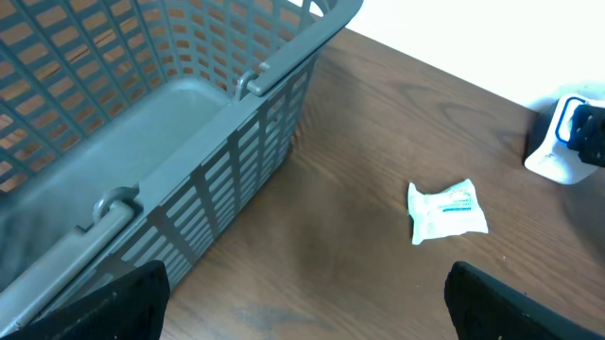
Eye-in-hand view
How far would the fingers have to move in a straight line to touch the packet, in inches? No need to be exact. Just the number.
15
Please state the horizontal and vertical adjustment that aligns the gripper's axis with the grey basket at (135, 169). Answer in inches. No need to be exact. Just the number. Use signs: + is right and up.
[-9, -4]
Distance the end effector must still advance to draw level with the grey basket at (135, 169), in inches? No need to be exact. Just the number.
12
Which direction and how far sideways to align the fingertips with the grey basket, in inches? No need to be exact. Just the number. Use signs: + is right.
-9
